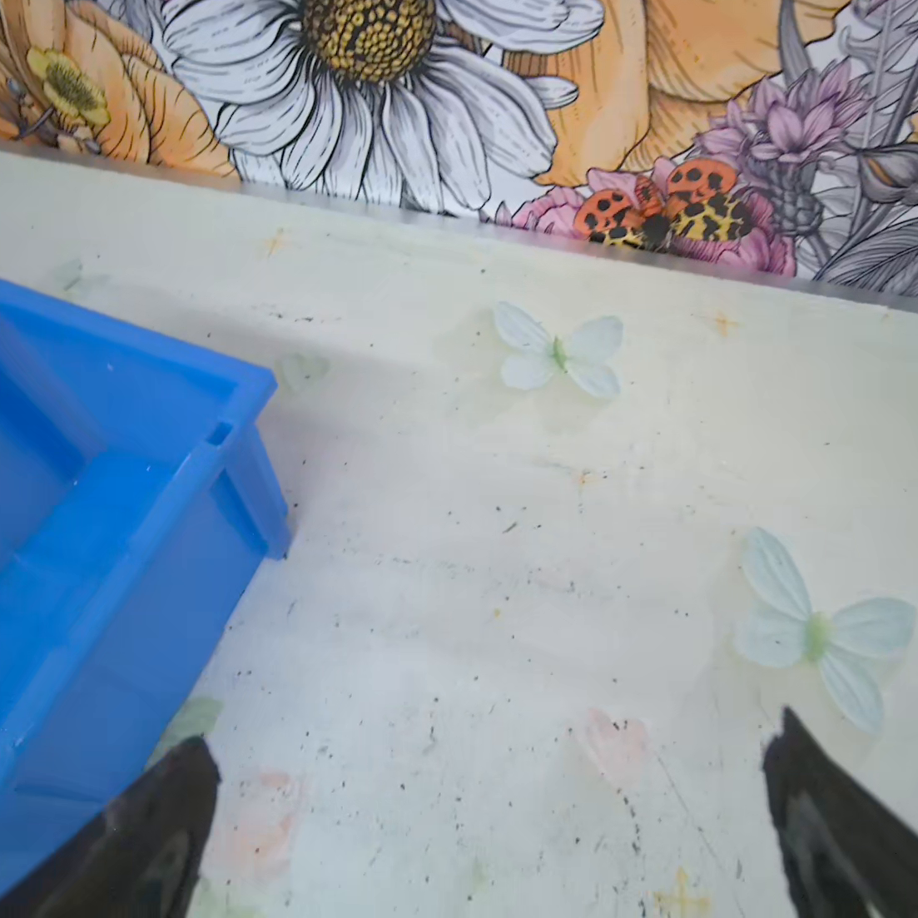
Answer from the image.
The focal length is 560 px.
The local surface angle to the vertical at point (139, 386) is 2°.
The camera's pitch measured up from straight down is 32°.
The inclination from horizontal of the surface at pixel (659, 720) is 0°.
